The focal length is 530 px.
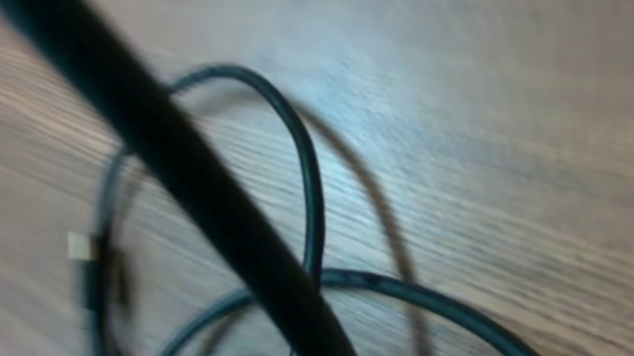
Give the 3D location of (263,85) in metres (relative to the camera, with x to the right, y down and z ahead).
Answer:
(-0.020, -0.036, 0.214)

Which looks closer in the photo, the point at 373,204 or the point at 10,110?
the point at 373,204

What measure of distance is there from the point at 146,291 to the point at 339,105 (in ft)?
0.369

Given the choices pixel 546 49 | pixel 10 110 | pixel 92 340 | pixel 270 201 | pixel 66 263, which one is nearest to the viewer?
pixel 546 49

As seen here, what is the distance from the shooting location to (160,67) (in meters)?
0.257

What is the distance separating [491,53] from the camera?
17.4cm

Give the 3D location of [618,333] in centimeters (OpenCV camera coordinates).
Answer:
(8.2, 4.2, 13.4)

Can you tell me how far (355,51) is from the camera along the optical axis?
0.664ft

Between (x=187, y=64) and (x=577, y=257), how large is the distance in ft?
0.602

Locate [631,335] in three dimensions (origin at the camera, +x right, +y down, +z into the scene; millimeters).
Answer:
(84, 42, 132)

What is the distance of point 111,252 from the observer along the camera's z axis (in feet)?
0.796

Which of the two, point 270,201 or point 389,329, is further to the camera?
point 270,201

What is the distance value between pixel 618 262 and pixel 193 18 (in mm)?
205

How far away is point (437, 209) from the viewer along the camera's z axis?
0.556 ft

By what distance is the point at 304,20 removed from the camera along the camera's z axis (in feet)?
0.719

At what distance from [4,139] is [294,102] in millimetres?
193

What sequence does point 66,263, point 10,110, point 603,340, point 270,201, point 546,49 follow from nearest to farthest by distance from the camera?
point 603,340 → point 546,49 → point 270,201 → point 66,263 → point 10,110

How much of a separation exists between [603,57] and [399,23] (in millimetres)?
72

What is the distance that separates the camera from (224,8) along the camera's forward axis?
9.64 inches

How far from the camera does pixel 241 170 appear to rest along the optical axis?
216mm

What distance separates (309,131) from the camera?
0.204m

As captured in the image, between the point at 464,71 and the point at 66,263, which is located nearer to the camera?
the point at 464,71
